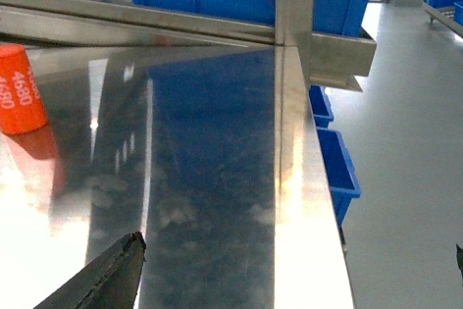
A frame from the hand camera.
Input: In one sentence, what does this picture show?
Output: A shiny tabletop with an orange object with white markings at its left edge, metal shelving with blue containers behind it, and dark gripper fingers at the lower edges.
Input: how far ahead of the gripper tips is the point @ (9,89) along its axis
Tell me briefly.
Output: Roughly 11.5 inches ahead of the tips.
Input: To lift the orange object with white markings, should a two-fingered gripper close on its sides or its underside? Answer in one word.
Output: Sides
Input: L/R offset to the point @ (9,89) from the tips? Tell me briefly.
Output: 10.6 inches left, more or less.
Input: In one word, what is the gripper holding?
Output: Nothing
